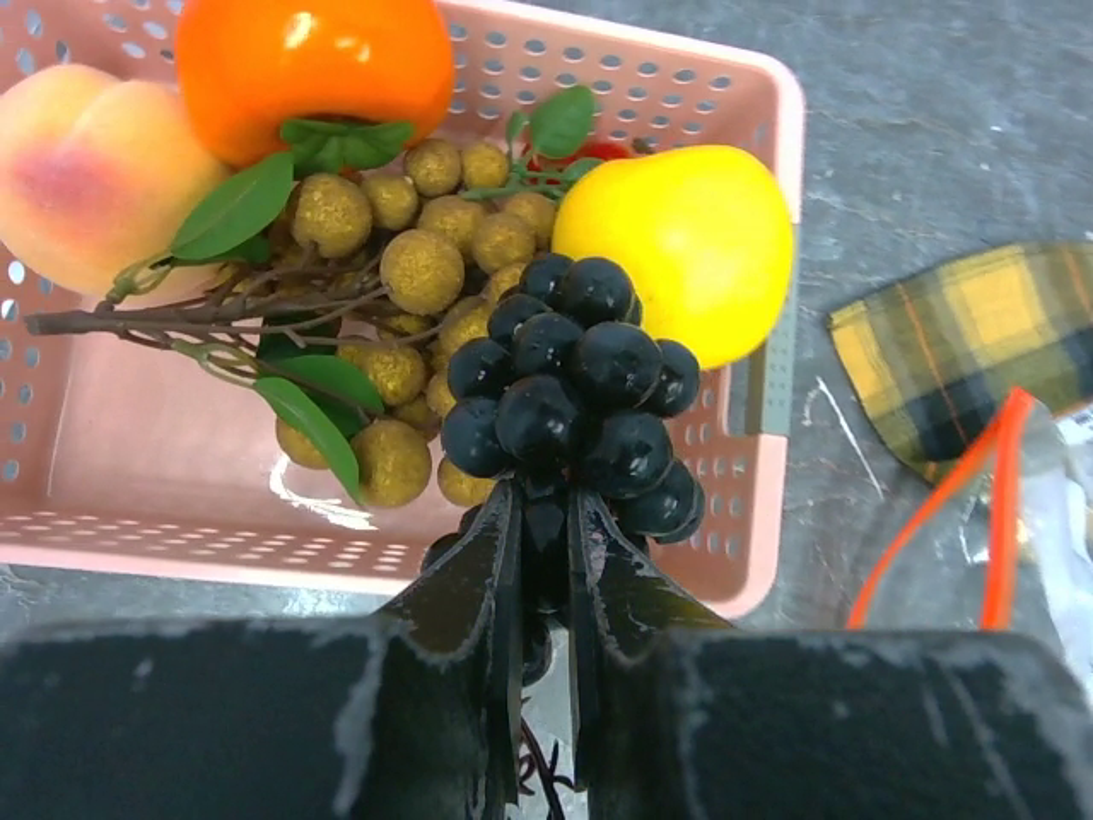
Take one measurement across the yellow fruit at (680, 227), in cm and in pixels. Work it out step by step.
Real size ≈ 7.0 cm
Edge pixels: (606, 162), (778, 313)
Apparent size = √((778 − 606)² + (313 − 162)²) = 229 px
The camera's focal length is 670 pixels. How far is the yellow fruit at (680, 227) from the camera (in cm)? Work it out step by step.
Depth = focal length × real size / apparent size = 670 × 7.0 / 229 = 20.5 cm
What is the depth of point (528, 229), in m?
0.226
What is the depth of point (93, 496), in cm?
27.0
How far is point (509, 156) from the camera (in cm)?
26.5
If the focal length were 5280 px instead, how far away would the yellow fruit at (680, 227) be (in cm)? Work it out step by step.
Depth = focal length × real size / apparent size = 5280 × 7.0 / 229 = 161.4 cm
